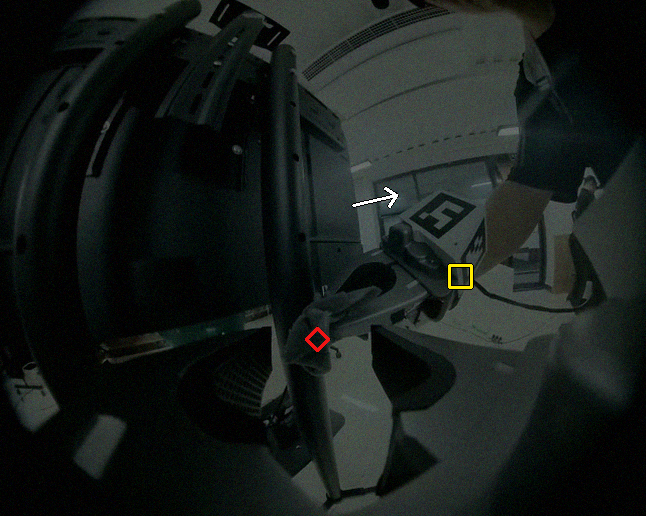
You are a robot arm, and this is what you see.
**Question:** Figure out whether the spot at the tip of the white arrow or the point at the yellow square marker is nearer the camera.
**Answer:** The point at the yellow square marker

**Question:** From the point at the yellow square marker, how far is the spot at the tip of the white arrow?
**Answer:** About 3.78 m

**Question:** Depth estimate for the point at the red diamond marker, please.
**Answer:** About 0.09 m

